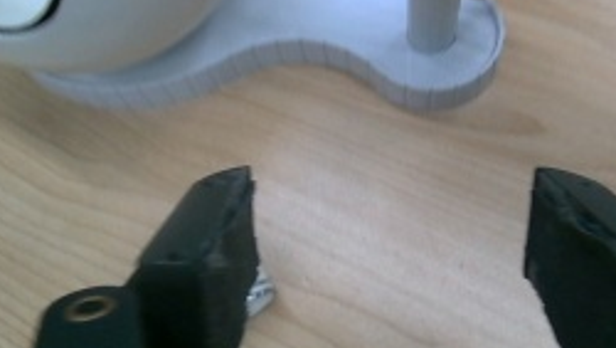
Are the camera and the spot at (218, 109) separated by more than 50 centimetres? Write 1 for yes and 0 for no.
0
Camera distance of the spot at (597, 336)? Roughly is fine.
7 centimetres.
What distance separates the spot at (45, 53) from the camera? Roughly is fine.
18 centimetres.
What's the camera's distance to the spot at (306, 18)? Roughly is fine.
23 centimetres.
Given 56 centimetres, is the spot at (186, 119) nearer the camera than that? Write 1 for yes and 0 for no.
1
